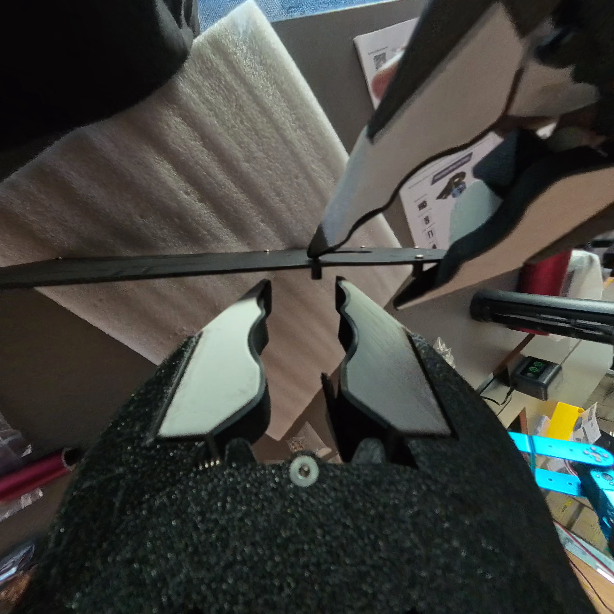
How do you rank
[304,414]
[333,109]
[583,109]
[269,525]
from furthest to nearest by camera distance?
[304,414], [333,109], [583,109], [269,525]

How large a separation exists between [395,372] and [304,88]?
28.1 cm

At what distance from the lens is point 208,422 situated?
65 millimetres

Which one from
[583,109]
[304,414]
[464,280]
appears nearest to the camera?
[583,109]

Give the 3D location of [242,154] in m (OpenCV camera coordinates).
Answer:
(-0.057, -0.134, 0.227)

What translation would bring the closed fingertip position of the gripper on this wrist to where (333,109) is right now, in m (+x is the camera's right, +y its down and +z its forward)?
(0.028, -0.189, 0.114)

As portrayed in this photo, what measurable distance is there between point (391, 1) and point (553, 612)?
1.461 feet

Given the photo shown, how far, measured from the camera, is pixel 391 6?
0.907 feet

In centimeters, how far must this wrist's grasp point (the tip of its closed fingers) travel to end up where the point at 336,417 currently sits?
24.0

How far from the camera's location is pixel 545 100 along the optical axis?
0.087 metres

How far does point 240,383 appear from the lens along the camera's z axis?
7.5 centimetres

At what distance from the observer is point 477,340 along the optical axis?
18.23 inches

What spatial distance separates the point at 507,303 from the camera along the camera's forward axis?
15.46 inches

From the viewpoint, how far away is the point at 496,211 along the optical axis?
4.50 inches

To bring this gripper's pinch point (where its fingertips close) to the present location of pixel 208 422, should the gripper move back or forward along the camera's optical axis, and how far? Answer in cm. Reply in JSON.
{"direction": "back", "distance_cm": 8.8}

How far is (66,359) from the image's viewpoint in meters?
0.197

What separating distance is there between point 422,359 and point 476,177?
11.8 centimetres

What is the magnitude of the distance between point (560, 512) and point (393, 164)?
184.28 inches

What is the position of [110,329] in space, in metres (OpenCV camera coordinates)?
(-0.156, 0.018, 0.205)

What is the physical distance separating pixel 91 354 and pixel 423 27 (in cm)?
26.7

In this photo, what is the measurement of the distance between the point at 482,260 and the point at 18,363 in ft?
0.985

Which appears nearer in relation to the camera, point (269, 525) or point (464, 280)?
point (269, 525)

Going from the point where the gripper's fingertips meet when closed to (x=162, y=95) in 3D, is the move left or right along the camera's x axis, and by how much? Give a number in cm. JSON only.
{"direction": "left", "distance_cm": 10.8}

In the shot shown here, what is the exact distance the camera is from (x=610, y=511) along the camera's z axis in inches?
9.35

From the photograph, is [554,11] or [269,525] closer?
[269,525]

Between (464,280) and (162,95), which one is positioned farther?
(162,95)

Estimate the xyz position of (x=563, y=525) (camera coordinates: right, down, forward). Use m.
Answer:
(2.851, 2.422, 2.859)
